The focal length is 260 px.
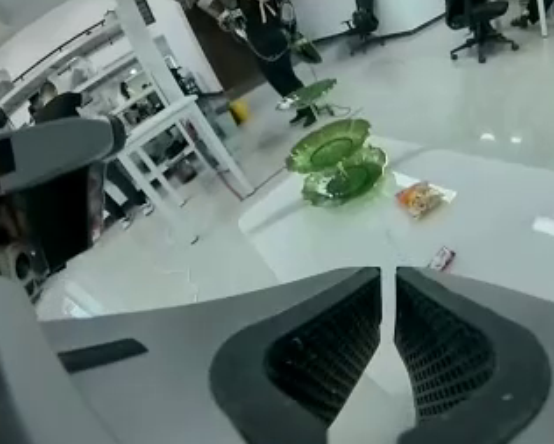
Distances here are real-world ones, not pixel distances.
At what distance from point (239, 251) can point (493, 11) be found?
8.596 ft

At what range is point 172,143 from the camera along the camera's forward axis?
3.437 meters

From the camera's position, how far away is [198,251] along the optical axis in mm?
1790

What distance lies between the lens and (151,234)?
7.932 ft

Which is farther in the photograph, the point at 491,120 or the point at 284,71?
the point at 284,71

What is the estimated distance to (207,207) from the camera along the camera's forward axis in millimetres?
2190

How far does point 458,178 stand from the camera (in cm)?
48.0

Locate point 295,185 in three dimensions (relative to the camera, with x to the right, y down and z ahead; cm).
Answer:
(5.4, -11.2, 84.3)

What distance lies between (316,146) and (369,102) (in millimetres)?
1826

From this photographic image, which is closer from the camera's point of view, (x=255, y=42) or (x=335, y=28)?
(x=255, y=42)

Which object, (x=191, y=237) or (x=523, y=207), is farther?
(x=191, y=237)

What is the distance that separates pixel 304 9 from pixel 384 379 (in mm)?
6393

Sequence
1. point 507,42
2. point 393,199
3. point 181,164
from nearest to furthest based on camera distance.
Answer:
point 393,199
point 507,42
point 181,164

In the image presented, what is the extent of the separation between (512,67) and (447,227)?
1.943m

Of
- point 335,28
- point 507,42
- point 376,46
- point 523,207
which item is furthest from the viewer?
point 335,28

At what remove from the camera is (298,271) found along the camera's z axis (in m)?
0.593

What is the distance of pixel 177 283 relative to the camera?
65.49 inches

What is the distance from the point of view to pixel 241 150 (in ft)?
9.145

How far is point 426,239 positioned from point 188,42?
6467mm

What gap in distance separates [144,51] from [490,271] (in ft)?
12.807

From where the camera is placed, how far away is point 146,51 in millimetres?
2965

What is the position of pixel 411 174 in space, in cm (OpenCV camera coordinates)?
(31.6, -10.4, 57.9)

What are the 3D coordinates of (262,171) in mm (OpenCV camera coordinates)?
(-125, -387, 2137)
